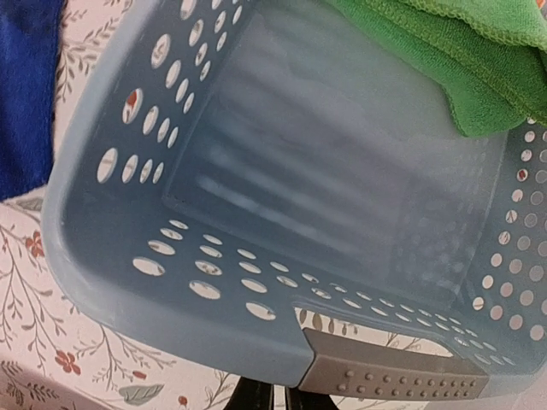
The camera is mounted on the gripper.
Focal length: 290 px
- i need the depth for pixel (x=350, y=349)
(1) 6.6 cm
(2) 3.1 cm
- (1)
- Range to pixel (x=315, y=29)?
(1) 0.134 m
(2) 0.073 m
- (1)
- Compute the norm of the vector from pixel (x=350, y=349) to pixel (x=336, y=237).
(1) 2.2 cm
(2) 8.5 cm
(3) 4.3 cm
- (2)
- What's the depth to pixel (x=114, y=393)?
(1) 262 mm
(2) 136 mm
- (2)
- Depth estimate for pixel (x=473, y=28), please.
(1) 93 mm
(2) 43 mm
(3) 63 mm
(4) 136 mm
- (1)
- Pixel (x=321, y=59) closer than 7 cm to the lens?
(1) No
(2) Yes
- (1)
